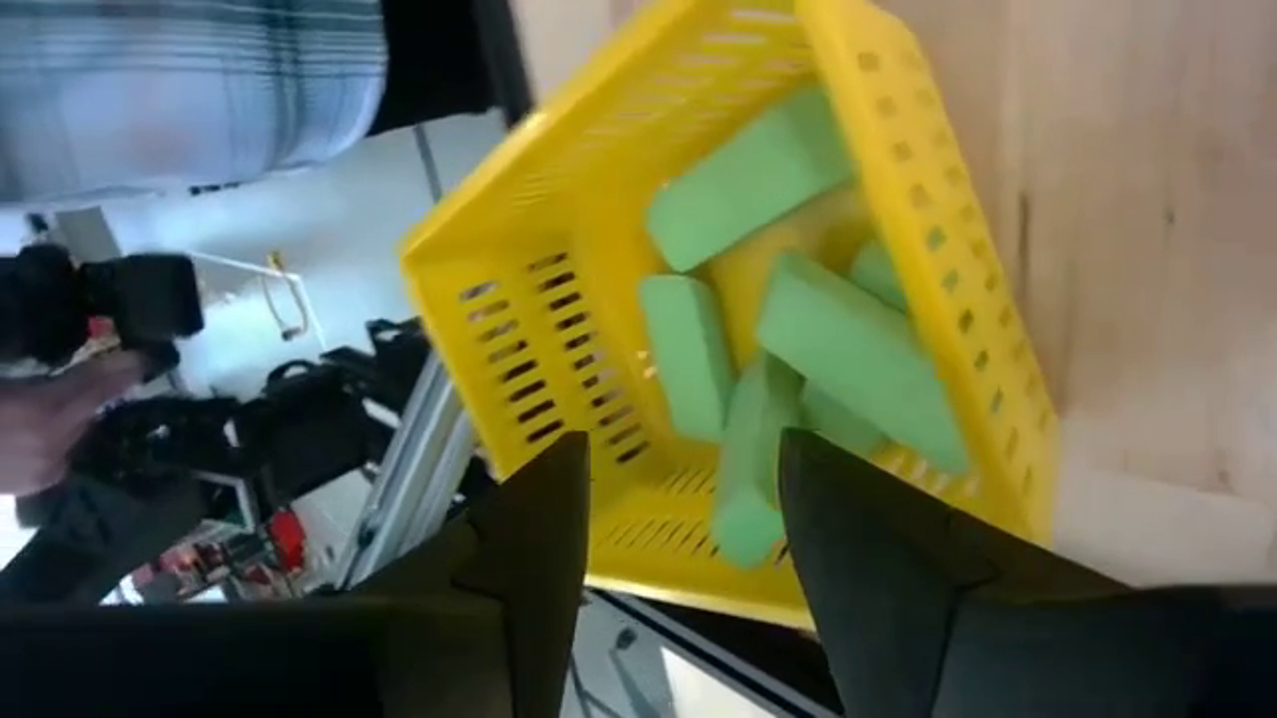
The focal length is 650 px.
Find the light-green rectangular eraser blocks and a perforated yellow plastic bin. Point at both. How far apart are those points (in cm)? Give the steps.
Light-green rectangular eraser blocks: at (687, 350), depth ≈ 18.6 cm
Perforated yellow plastic bin: at (533, 318), depth ≈ 21.1 cm
Offset across the image ≈ 4.9 cm
Depth offset = 21.1 − 18.6 = 2.5 cm
Straight-line distance = √(offset across the image² + depth offset²) = √(4.9² + 2.5²) = 5.5 cm
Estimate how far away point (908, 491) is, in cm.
8.0
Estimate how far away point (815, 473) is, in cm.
9.1
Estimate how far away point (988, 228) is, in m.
0.125
